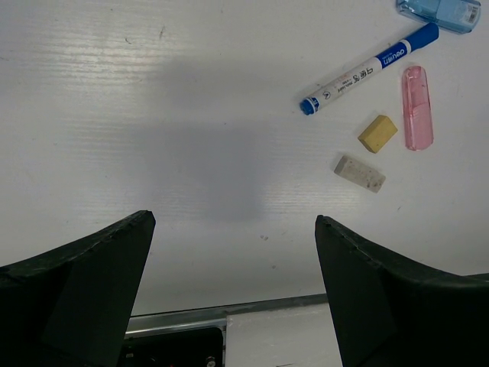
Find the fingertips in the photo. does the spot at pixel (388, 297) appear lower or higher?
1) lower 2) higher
1) lower
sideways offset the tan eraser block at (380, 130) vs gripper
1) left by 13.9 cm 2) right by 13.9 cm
2) right by 13.9 cm
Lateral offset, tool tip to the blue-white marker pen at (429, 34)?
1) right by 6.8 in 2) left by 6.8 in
1) right by 6.8 in
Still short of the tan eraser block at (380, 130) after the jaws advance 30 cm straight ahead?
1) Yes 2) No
2) No
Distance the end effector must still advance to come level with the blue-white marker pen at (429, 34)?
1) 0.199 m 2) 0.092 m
1) 0.199 m
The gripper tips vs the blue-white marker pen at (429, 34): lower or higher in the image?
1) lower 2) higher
1) lower
